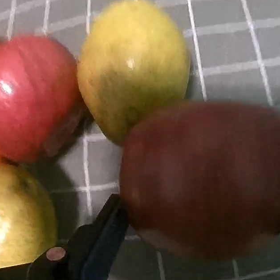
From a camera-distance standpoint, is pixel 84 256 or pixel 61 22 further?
pixel 61 22

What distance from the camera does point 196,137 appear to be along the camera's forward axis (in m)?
0.090

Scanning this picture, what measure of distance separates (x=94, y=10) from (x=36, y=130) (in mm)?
120

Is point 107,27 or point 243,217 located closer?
point 243,217

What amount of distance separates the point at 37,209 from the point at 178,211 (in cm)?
7.4

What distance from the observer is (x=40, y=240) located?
12.4 centimetres

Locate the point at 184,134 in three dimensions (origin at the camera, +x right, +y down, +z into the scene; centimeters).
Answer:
(1.5, -0.2, 9.2)

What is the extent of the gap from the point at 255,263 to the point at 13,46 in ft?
0.566

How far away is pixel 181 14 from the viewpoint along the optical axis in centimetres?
18.6

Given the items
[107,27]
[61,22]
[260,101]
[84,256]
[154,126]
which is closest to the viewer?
[84,256]

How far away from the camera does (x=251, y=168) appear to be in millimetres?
84

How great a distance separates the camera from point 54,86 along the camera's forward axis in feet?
0.436

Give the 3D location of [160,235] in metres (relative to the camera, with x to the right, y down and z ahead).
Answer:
(0.006, 0.036, 0.101)

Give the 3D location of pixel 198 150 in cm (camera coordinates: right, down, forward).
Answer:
(1.9, 0.3, 8.8)

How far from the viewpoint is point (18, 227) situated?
0.384ft

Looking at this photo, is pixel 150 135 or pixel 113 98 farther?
pixel 113 98

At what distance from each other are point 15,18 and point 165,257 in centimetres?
23.2

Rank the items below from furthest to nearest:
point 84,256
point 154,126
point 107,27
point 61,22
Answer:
1. point 61,22
2. point 107,27
3. point 154,126
4. point 84,256

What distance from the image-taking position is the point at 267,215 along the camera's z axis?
8.6 cm

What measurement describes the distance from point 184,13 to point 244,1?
0.046 metres

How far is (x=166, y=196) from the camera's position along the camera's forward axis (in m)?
0.093

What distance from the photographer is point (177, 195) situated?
0.090m

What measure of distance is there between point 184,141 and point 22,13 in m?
0.215
